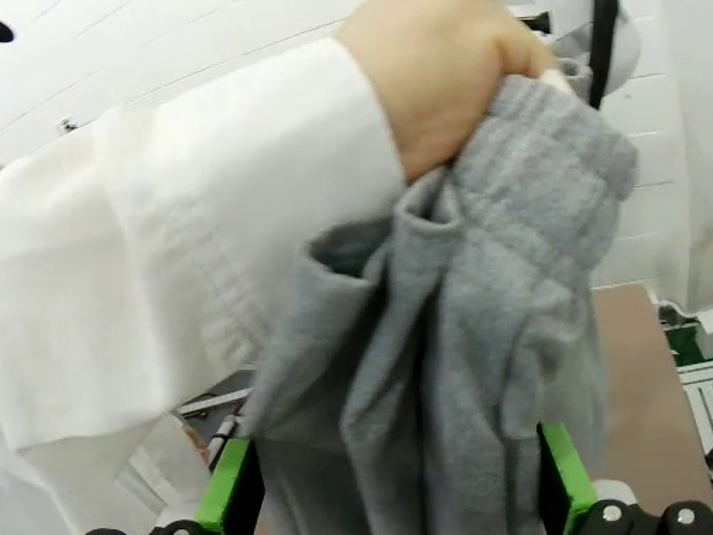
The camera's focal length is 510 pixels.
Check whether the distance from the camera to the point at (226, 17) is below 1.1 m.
no
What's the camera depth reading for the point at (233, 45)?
The range from the camera to the point at (233, 45) is 1.68 m.
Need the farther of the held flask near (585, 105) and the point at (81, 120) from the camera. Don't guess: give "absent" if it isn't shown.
absent
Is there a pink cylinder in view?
no
